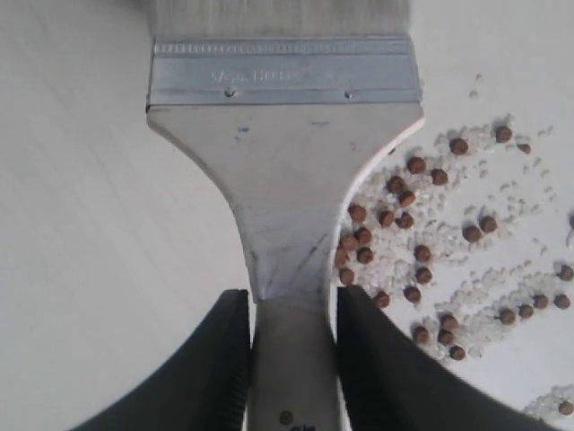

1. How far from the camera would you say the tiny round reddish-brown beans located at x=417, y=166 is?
7.8 inches from the camera.
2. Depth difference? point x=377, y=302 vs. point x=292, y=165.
Approximately 3.9 inches.
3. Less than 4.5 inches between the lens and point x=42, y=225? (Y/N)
N
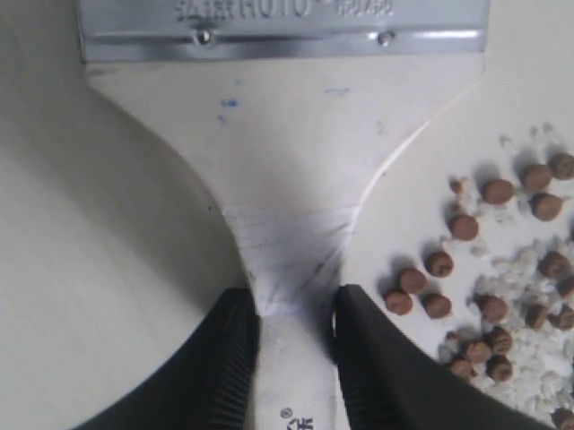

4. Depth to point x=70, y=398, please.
It's about 5.1 inches away.
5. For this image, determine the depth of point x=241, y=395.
Around 4.0 inches.
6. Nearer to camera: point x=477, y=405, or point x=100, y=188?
I'd say point x=477, y=405.
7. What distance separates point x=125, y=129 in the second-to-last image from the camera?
Roughly 7.1 inches.
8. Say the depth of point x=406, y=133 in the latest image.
I'd estimate 3.8 inches.
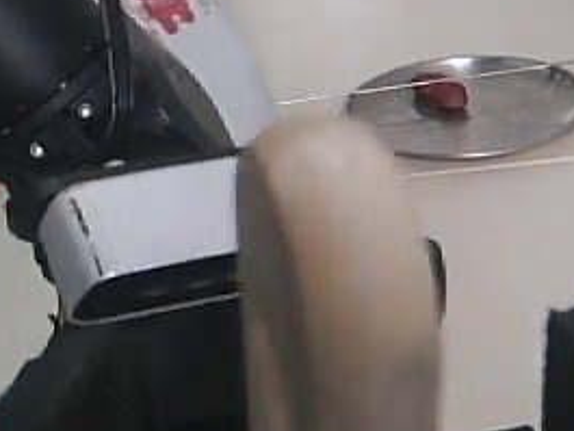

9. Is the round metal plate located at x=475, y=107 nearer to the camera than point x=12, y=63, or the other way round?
Point x=12, y=63, by the look of it.
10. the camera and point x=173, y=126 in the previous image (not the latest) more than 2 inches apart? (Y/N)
Y
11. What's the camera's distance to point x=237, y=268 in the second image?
Somewhere near 4.9 inches.
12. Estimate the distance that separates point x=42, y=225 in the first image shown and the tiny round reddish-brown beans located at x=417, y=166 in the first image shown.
Estimated: 6.3 inches.
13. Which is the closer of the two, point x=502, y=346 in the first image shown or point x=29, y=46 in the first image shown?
Point x=29, y=46 in the first image shown is closest.
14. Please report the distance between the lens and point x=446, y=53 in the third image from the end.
7.6 inches.
